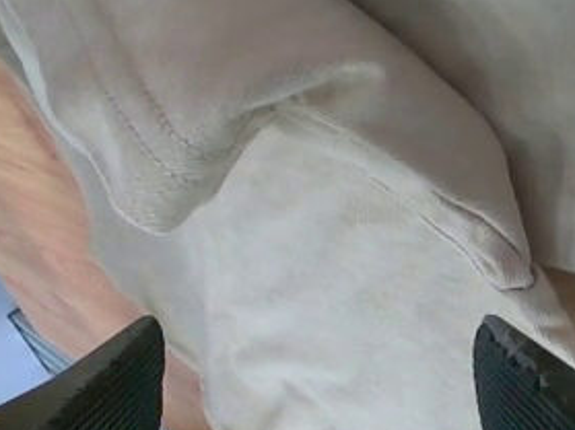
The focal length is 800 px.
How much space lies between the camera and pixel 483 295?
0.622ft

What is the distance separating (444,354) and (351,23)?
113mm

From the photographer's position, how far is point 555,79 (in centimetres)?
13.3

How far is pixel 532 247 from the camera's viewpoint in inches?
6.43

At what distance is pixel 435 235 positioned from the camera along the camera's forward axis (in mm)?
188

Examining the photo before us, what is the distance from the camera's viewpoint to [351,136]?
0.147 metres

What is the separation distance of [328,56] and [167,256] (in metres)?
0.213

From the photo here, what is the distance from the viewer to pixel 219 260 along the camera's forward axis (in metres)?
0.300

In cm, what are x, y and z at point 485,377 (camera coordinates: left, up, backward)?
(-3.5, -2.9, -14.1)

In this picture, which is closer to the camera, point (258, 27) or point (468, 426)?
point (258, 27)

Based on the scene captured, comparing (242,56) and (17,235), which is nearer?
(242,56)

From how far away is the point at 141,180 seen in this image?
0.160 meters

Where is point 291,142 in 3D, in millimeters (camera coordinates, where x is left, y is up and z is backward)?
(-1, 19, -211)

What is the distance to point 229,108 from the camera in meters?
0.146

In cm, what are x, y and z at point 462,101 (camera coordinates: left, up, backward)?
(-3.2, 2.1, -14.7)

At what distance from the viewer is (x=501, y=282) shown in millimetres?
155

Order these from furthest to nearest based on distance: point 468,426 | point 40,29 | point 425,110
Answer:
point 468,426
point 40,29
point 425,110

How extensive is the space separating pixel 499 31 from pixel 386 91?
0.072 feet

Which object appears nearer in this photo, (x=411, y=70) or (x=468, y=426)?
(x=411, y=70)

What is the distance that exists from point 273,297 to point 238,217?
0.124 ft

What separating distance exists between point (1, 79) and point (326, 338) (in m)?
0.202

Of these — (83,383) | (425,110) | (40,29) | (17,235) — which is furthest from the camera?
(17,235)

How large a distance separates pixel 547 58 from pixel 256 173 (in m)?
0.119
